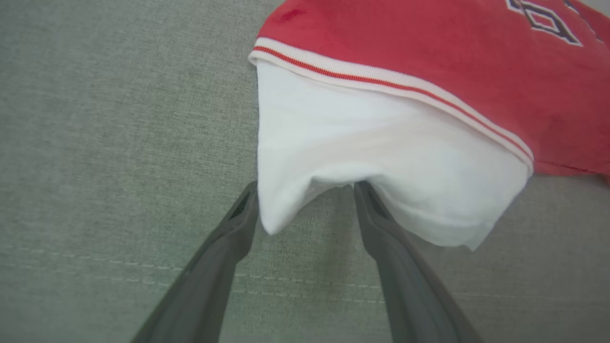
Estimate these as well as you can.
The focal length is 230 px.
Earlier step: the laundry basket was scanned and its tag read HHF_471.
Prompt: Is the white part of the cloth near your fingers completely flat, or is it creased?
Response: It is creased, with a raised fold near your fingers.

Prompt: Estimate the distance between the camera and pixel (167, 88). A rough figure will do.
Response: 0.11 meters

Prompt: checking depth order, pixel (483, 158) or pixel (102, 211) nearer the camera?
Response: Pixel (102, 211)

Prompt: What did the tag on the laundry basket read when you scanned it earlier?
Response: It read HHF_471.

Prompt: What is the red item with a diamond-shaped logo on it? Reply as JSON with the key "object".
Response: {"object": "garment"}

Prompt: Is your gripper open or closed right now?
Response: Your gripper is open, with a gap between its two fingers.

